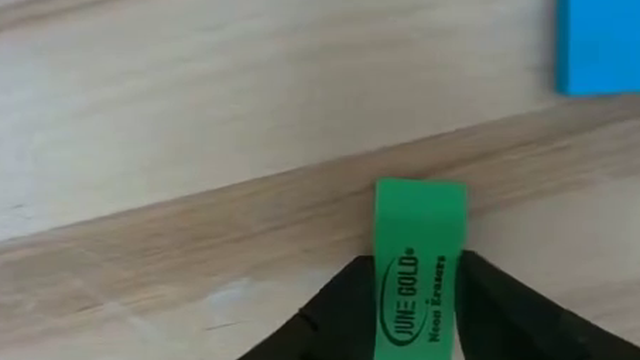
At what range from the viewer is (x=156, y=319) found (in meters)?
0.109

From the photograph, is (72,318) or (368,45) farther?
(72,318)

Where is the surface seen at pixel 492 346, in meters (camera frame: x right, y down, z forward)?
(0.030, 0.029, 0.075)

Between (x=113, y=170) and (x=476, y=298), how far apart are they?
0.255 ft

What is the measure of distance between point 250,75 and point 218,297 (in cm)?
5.0

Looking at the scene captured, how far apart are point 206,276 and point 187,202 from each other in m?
0.017

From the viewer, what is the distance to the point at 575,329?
0.063 meters

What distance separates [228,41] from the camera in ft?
0.298

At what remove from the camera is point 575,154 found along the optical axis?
9.0cm

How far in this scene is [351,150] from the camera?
0.094 metres

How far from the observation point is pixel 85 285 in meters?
0.108

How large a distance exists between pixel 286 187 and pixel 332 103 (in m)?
0.020

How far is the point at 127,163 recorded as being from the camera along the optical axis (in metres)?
0.099

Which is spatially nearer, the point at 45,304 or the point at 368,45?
the point at 368,45

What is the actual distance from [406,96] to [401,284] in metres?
0.038

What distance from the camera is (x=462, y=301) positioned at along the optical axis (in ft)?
0.295

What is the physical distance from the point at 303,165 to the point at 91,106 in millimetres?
44

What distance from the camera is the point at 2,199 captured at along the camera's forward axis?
0.104 metres

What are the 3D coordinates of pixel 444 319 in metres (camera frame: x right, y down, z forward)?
(0.026, 0.029, 0.092)

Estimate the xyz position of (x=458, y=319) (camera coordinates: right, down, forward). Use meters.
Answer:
(0.029, 0.029, 0.093)
